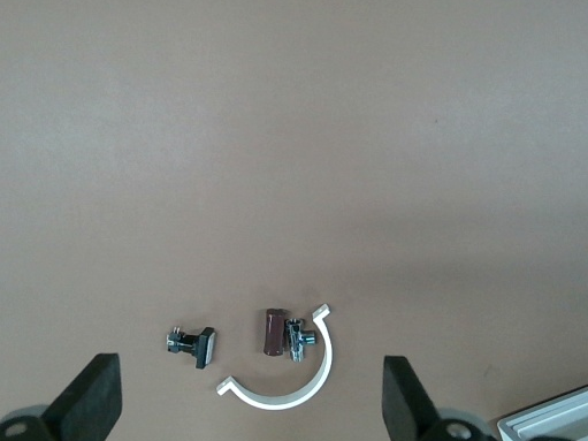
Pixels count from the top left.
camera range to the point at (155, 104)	600mm
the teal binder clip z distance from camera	Teal binder clip not found
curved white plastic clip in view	Yep
